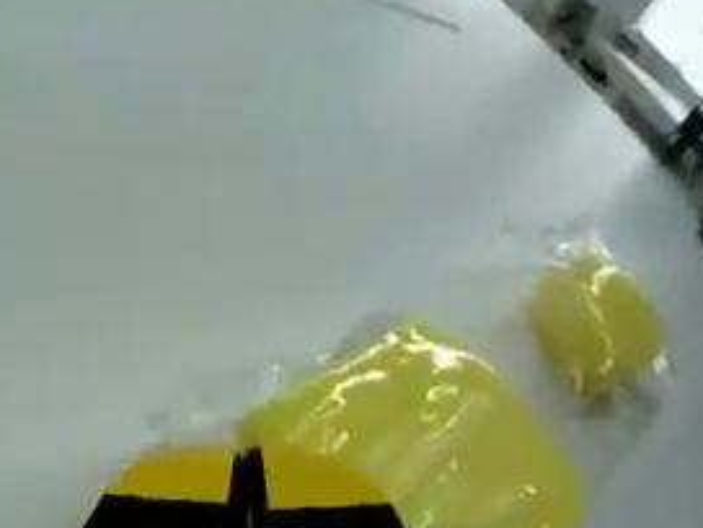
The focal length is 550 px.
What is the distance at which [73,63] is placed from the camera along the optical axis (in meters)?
0.208

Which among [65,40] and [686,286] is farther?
[686,286]

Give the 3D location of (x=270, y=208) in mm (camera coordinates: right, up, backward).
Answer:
(-33, 23, -223)

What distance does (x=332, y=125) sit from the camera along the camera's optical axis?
29.3 cm

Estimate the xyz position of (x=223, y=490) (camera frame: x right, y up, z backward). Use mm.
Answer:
(-20, -39, -87)

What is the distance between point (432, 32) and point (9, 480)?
0.546 meters

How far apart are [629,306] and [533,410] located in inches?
3.27

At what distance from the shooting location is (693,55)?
12.516ft

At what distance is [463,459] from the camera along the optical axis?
0.456 ft

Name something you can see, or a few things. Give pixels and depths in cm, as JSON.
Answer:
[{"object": "round sample", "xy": [595, 324], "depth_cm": 24.6}, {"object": "flat block", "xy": [430, 451], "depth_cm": 13.6}]

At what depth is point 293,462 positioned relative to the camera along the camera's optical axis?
98 millimetres

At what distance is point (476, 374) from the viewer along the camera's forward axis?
160 millimetres

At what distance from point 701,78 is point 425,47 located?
4.654 m

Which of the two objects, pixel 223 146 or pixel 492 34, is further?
pixel 492 34

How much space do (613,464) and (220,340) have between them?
215mm

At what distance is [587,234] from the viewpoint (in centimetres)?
41.3

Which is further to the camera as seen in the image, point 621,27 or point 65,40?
point 621,27

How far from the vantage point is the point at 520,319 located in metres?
0.279
